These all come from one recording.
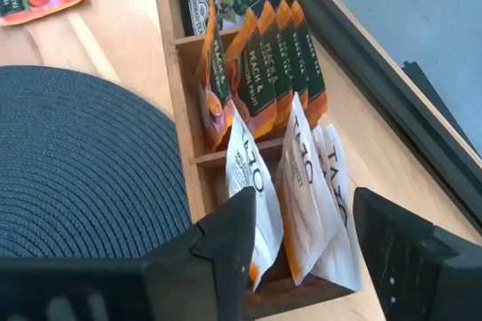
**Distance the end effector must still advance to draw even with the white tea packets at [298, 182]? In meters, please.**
0.019 m

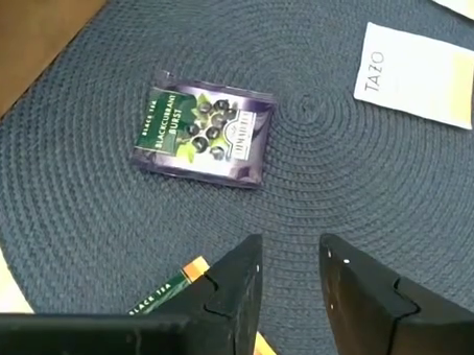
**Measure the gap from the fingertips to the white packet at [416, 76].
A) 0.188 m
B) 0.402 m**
A

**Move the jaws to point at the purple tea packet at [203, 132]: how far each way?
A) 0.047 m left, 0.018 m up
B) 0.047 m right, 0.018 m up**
A

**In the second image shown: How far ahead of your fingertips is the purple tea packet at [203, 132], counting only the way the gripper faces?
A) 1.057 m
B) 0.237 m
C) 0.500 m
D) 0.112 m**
D

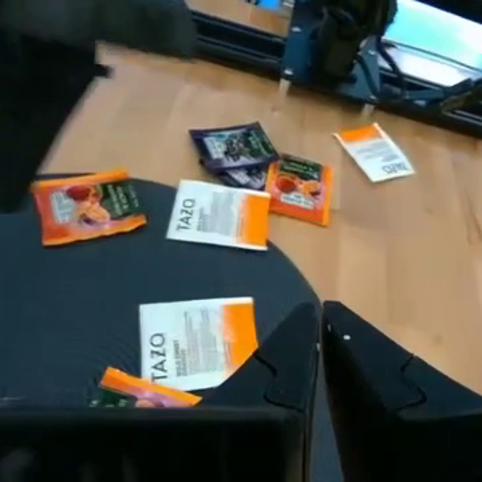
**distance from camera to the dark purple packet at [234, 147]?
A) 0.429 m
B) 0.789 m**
A

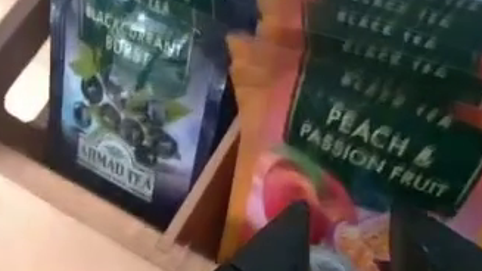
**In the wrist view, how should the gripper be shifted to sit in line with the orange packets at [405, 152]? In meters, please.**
0.011 m right, 0.018 m up

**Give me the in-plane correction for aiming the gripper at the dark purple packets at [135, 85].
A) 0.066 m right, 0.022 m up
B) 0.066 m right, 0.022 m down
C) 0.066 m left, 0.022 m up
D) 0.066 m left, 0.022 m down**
C

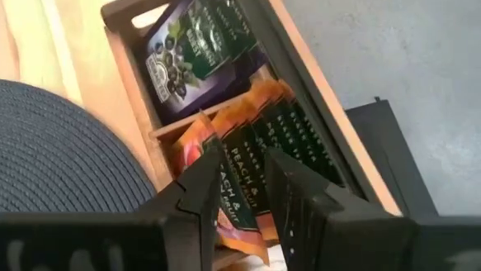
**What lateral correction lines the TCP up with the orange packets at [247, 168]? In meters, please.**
0.003 m right

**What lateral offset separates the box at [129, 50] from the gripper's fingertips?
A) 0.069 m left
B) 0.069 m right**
A

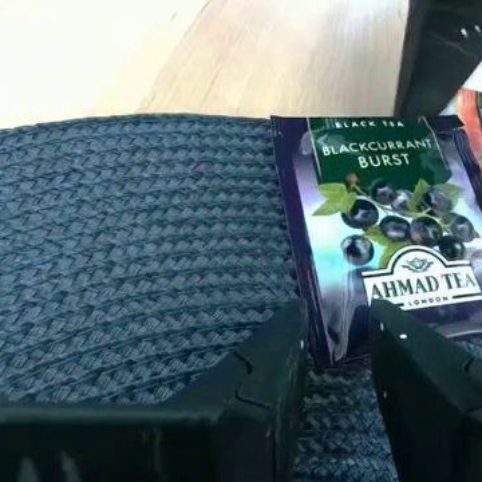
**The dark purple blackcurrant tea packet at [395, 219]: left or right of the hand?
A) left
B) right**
B

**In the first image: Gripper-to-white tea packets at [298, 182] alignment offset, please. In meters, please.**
0.001 m left, 0.002 m up

